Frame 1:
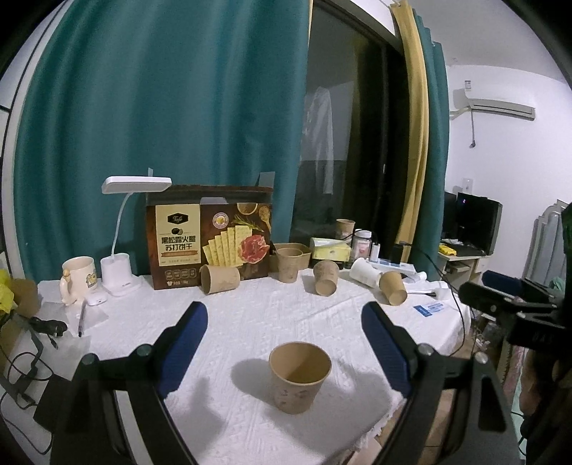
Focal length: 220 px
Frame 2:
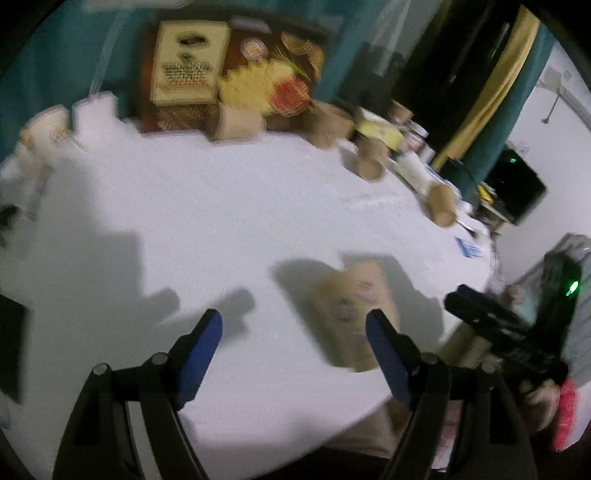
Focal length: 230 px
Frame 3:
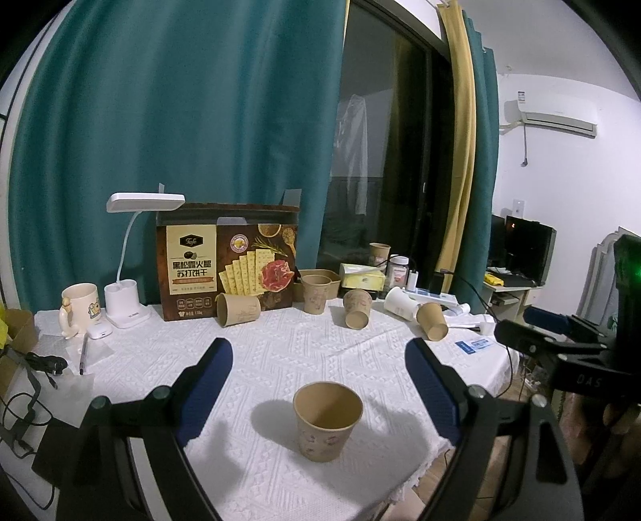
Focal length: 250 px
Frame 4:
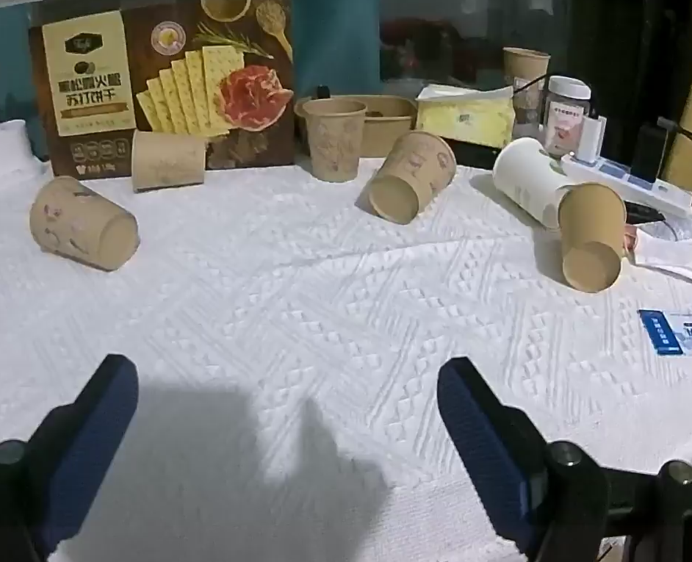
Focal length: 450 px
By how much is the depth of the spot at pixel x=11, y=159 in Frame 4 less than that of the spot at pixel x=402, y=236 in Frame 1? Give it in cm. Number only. 57.9
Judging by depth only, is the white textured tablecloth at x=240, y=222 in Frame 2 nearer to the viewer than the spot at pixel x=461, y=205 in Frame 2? Yes.
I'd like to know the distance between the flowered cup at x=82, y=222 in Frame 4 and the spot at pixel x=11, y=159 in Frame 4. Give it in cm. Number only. 32.7
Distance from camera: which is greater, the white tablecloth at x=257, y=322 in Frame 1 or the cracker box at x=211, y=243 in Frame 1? cracker box
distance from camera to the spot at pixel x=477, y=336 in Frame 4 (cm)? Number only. 30.7
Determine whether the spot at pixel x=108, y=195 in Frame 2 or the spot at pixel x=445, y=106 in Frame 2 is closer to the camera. spot at pixel x=108, y=195 in Frame 2
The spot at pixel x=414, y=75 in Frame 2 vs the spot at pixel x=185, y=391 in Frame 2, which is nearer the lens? spot at pixel x=185, y=391 in Frame 2
